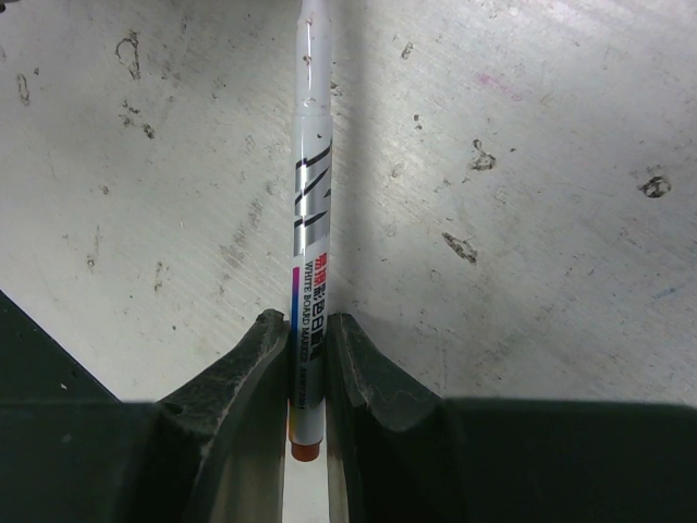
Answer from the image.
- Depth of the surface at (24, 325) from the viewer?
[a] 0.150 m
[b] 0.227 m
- b
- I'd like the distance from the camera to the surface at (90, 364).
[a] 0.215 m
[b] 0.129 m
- a
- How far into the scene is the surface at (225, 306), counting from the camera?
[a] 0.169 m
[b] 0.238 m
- a
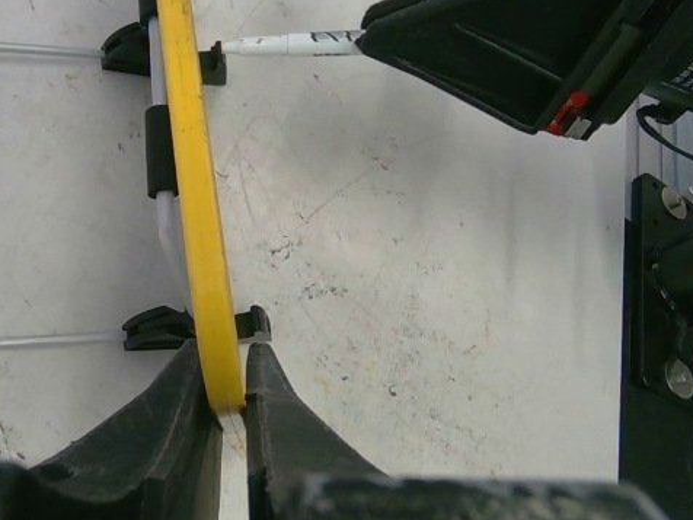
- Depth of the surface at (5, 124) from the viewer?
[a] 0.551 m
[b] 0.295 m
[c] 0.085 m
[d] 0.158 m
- b
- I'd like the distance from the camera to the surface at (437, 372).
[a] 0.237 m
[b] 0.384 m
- b
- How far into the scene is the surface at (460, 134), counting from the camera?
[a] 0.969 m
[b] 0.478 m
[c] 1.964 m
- b
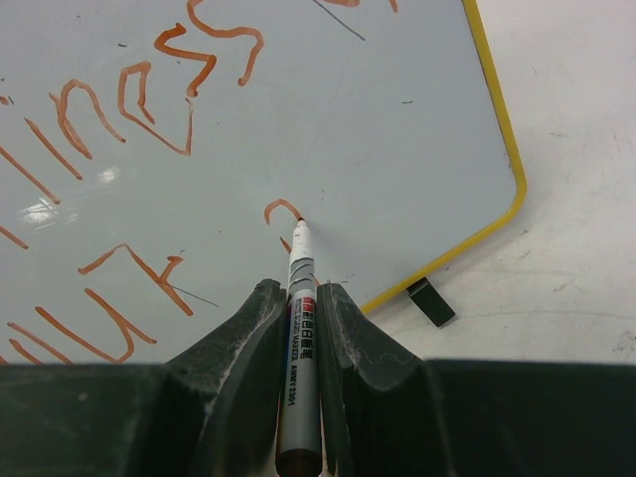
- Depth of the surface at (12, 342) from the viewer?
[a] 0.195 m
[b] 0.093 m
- a
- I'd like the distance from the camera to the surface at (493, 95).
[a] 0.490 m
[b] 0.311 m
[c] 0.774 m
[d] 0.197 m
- d
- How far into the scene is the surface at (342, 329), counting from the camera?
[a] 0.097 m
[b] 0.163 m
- a
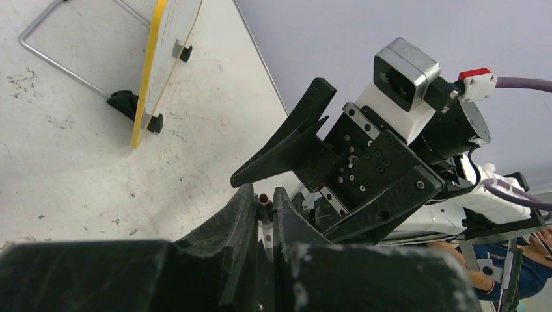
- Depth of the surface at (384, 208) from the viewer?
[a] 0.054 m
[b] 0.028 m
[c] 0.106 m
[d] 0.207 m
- d
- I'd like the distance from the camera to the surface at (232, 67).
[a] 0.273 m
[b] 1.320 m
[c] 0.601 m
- c
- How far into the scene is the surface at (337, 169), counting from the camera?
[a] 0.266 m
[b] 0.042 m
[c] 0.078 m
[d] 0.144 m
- a
